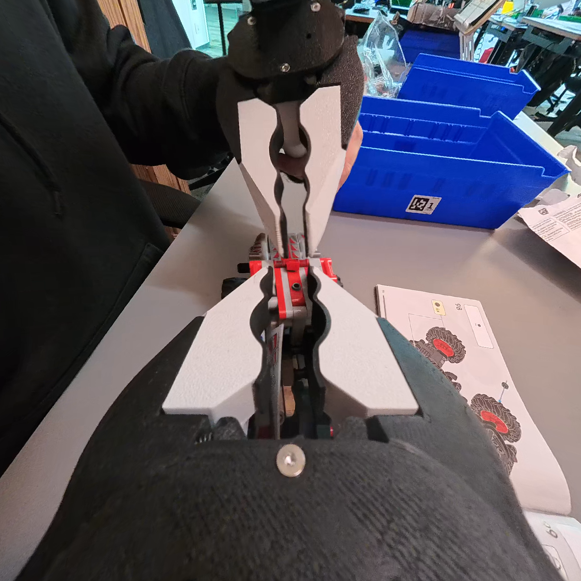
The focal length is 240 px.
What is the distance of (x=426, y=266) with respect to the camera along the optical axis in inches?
13.05

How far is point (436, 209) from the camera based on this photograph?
1.208 feet

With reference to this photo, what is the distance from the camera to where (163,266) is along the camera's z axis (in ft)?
0.978

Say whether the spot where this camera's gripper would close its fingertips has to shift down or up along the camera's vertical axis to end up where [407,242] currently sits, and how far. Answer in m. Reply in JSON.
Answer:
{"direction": "up", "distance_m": 0.056}

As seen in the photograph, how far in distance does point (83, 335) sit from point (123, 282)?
0.064 metres

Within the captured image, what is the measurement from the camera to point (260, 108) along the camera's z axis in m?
0.154

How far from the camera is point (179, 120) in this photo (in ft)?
0.891

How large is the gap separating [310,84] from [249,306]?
146mm

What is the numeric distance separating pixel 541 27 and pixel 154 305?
3.940 metres

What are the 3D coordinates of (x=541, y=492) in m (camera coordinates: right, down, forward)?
(0.188, 0.151, 0.182)

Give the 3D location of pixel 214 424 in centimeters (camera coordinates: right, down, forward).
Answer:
(-2.0, 3.5, 6.4)

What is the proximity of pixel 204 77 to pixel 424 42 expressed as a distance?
1.352 metres

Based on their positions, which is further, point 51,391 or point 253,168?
point 51,391

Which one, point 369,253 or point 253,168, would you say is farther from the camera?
point 369,253

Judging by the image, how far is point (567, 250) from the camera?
31.6 cm

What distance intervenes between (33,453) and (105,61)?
38.0 centimetres

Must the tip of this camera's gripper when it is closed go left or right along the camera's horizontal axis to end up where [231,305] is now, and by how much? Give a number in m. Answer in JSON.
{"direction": "left", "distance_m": 0.024}

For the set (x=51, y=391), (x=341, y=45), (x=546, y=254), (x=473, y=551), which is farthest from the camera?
(x=546, y=254)

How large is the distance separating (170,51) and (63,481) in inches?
61.91

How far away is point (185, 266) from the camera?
30.0cm

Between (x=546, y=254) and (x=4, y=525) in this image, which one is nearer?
(x=4, y=525)

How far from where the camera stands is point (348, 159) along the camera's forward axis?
184 mm

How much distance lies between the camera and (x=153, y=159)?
12.92 inches

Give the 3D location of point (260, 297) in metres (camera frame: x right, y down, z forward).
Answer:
(-0.013, 0.003, 0.104)

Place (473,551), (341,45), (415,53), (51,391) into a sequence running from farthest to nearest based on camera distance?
(415,53) → (51,391) → (341,45) → (473,551)

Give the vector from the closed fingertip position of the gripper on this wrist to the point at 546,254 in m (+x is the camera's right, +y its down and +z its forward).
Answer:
(0.380, -0.039, 0.210)

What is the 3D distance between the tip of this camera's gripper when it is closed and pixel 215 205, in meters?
0.282
